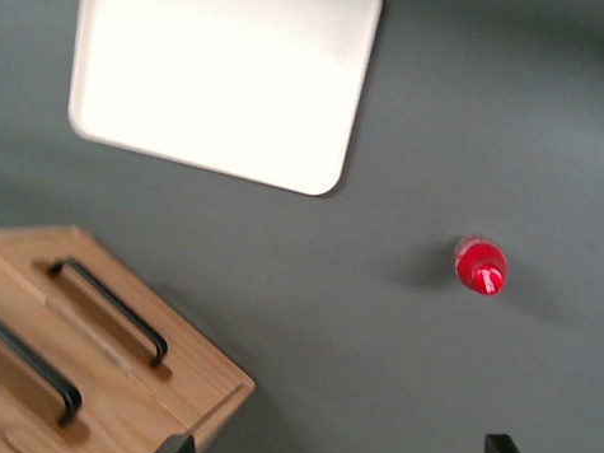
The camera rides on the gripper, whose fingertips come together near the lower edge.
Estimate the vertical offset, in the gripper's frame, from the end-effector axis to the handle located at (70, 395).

3.2 inches down

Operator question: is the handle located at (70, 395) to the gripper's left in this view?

yep

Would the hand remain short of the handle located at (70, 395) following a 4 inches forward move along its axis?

yep

